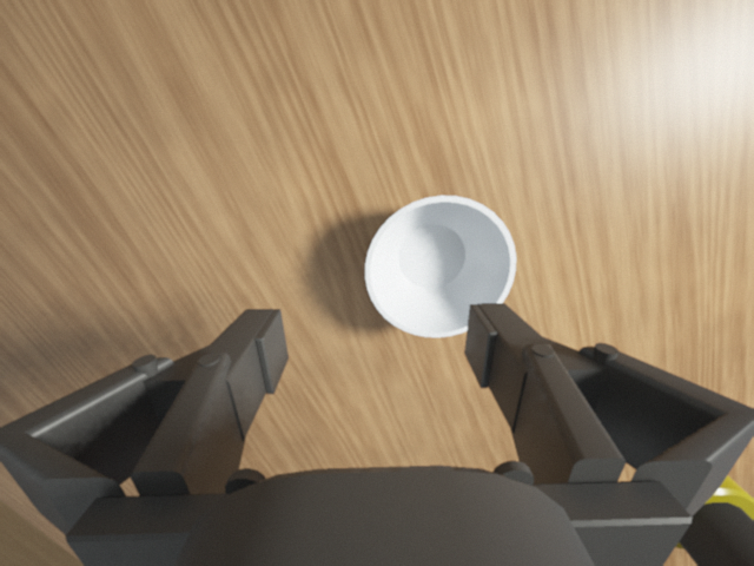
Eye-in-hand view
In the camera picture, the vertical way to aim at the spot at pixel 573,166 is up.
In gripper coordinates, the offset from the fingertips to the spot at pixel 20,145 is 22.4 centimetres left, 6.3 centimetres up and 12.2 centimetres forward.
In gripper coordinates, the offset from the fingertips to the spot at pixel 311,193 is 4.1 centimetres left, 3.4 centimetres up and 11.5 centimetres forward.
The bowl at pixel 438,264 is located 11.7 centimetres from the end effector's fingertips.
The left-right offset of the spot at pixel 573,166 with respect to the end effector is 12.5 centimetres right.
